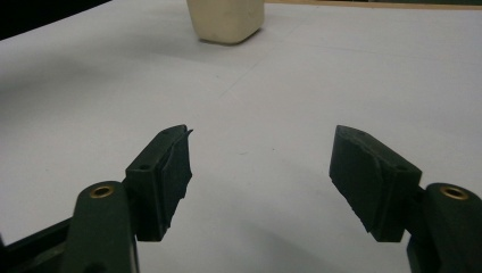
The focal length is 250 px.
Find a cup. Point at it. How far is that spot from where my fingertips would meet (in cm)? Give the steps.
Where the fingertips would meet: at (259, 155), depth ≈ 11.2 cm
Cup: at (225, 18), depth ≈ 29.0 cm
Forward = object depth − fingertip depth = 29.0 − 11.2 = 17.8 cm
Right of the fingertips ≈ -2.6 cm
Down from the fingertips ≈ -14.8 cm
Total distance = √(forward² + right² + down²) = √(17.8² + (-2.6)² + (-14.8)²) = 23.3 cm
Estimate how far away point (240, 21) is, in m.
0.297
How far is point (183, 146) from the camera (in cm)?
9.4
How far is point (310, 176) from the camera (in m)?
0.154
